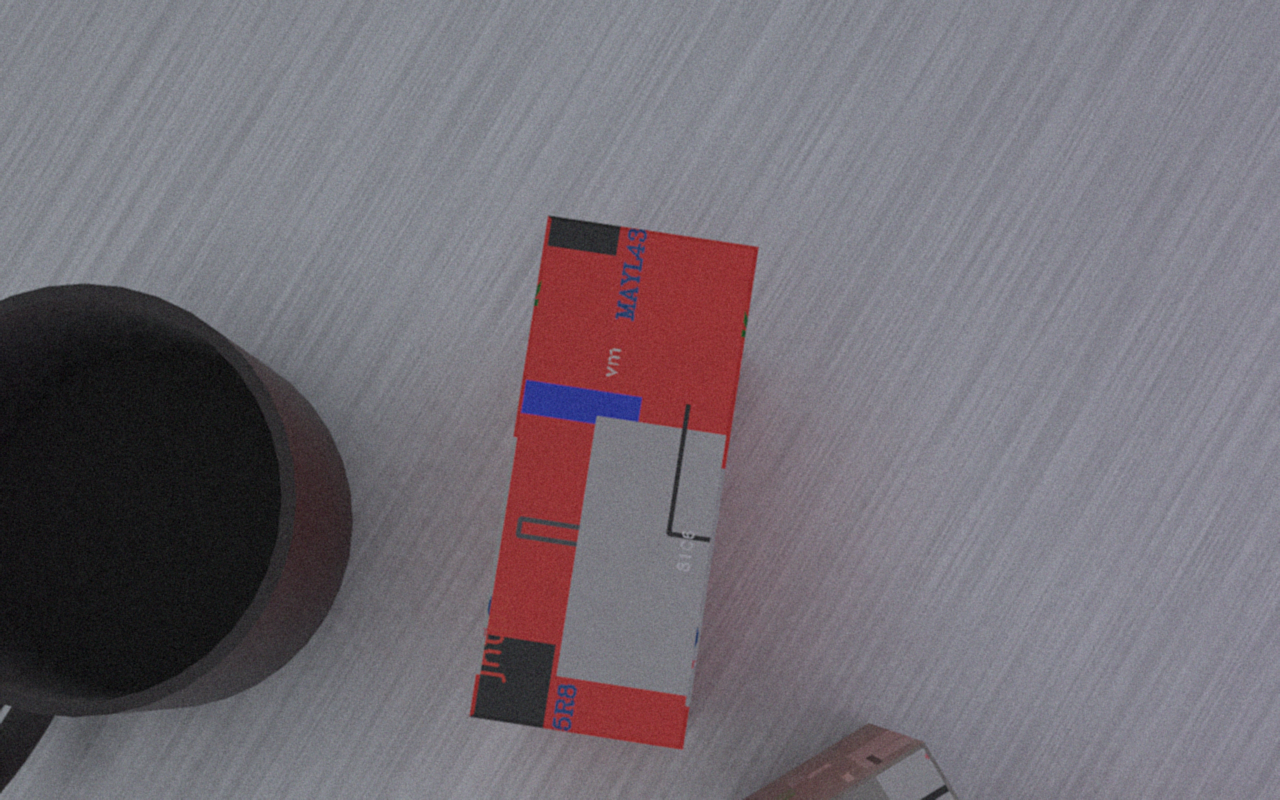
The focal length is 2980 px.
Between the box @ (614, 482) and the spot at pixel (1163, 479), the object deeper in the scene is the spot at pixel (1163, 479).
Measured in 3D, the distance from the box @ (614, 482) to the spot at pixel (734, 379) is 2.8 cm.
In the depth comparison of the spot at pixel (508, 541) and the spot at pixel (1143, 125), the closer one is the spot at pixel (508, 541).
